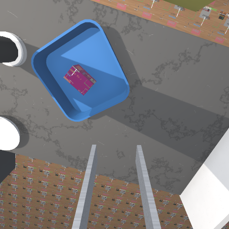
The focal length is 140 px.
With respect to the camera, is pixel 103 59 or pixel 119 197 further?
pixel 119 197

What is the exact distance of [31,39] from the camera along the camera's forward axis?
1.282 ft

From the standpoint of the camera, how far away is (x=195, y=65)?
398mm

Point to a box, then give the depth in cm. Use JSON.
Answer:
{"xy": [80, 78], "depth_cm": 36.9}

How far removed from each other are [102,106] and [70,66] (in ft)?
0.502

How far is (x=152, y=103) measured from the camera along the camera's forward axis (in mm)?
449

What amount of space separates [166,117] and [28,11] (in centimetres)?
50.3

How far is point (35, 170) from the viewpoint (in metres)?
1.700

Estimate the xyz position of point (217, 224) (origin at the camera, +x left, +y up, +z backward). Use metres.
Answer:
(-0.317, -0.337, -0.422)

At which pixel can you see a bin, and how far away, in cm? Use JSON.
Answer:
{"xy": [92, 59], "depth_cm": 40.2}

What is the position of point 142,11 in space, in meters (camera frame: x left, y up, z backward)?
(-0.203, 0.762, -1.017)

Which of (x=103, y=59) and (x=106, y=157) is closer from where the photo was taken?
(x=103, y=59)

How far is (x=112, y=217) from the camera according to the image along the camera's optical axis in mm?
1999

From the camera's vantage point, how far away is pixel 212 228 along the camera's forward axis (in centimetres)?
43.6

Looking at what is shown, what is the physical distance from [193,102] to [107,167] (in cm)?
40.2

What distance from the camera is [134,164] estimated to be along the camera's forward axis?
1.815 feet

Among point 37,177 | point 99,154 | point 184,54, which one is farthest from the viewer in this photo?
point 37,177

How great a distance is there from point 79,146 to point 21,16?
438 mm

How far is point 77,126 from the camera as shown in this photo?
49.6 cm
